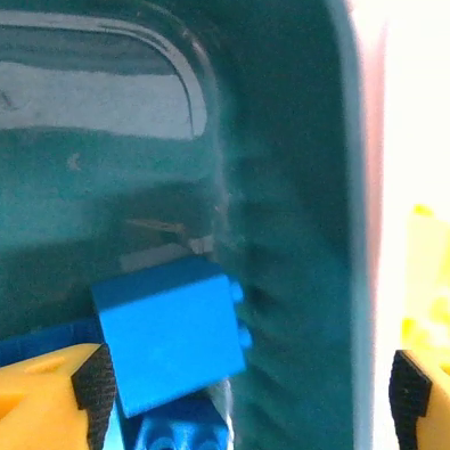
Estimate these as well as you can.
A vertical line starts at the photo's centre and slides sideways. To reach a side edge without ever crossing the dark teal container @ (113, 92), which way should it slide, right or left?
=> right
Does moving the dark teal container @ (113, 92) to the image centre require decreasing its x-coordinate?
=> no
